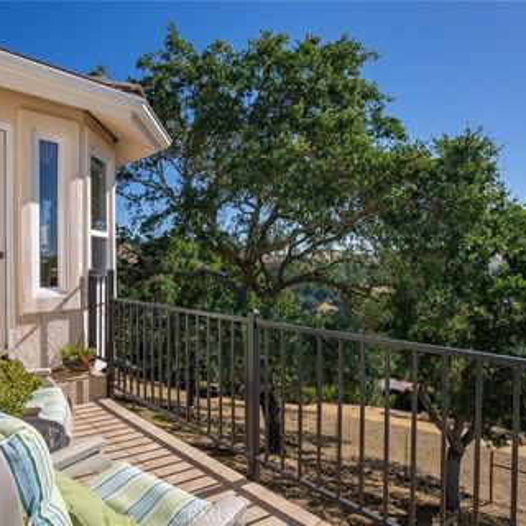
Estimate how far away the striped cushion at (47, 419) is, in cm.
254.5
